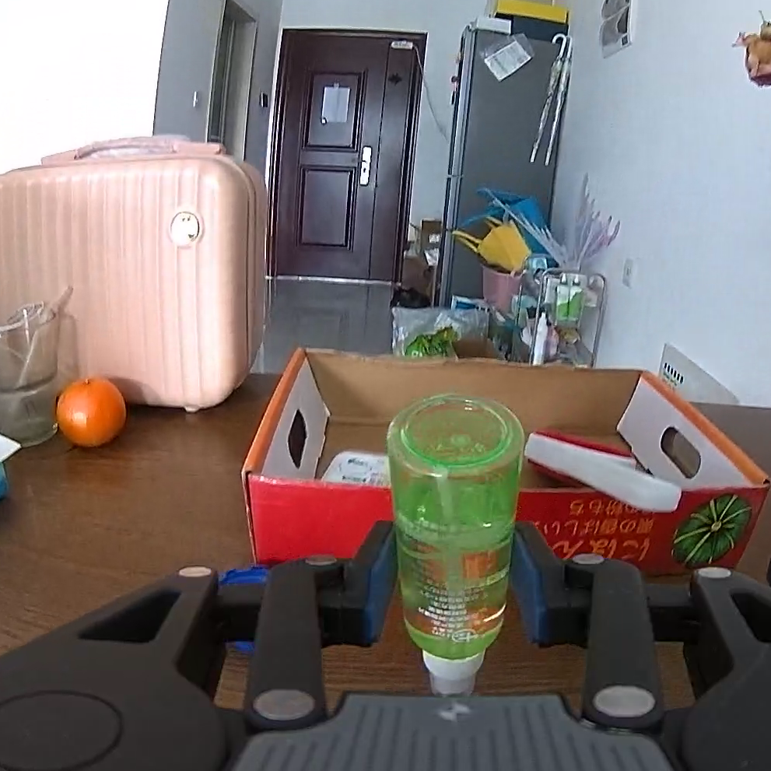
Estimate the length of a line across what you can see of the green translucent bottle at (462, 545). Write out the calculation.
True span: about 2.6 cm
Endpoints: (397, 538), (510, 551)
Span in pixels = sqrt((510 - 397)^2 + (551 - 538)^2) = 114 px
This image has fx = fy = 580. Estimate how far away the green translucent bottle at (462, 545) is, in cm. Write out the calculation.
Depth = focal length * true span / span in pixels = 580 * 2.6 / 114 = 13.2 cm
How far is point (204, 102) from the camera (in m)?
2.786
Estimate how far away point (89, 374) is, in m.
0.469
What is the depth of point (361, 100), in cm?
418.2
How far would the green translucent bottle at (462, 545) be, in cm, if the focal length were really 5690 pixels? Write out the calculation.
Depth = focal length * true span / span in pixels = 5690 * 2.6 / 114 = 129.8 cm
